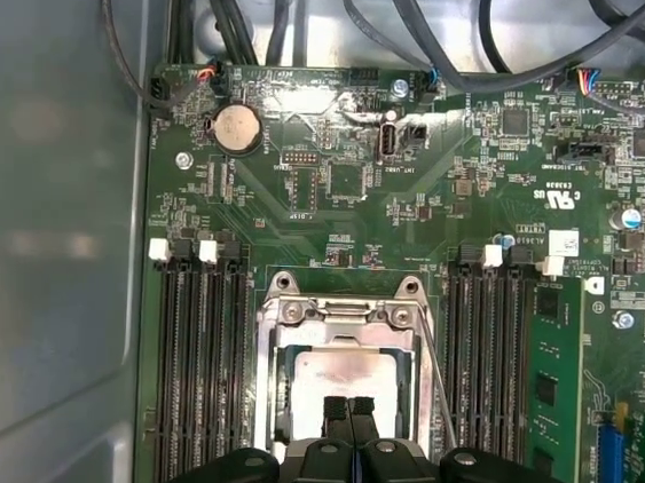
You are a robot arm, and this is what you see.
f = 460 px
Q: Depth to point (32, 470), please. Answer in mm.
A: Roughly 133 mm from the viewpoint.
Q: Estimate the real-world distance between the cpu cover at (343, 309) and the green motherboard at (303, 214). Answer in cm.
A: 4.5 cm or so.
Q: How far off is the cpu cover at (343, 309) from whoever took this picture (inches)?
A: It's 7.5 in away.
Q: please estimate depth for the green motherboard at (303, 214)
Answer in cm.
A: Roughly 19.9 cm.
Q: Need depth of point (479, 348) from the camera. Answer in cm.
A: It's roughly 19.4 cm from the lens.
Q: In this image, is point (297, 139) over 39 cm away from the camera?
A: no
